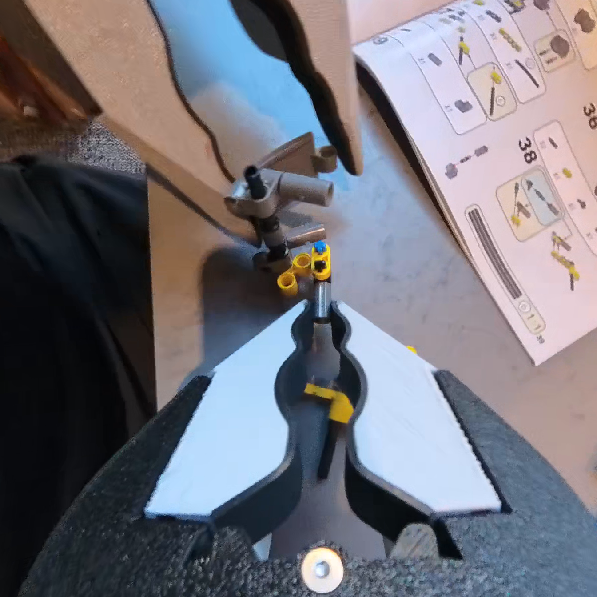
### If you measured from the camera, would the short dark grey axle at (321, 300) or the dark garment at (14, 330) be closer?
The short dark grey axle

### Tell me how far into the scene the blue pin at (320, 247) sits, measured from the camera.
14.2 cm

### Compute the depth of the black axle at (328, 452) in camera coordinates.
14.3 cm

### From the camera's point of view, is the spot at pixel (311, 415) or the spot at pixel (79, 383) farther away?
The spot at pixel (79, 383)

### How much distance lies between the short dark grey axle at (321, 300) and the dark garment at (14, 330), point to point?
16.8 cm

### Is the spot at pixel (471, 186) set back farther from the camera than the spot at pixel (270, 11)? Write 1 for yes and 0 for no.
1

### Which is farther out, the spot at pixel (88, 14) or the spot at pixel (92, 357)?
The spot at pixel (92, 357)

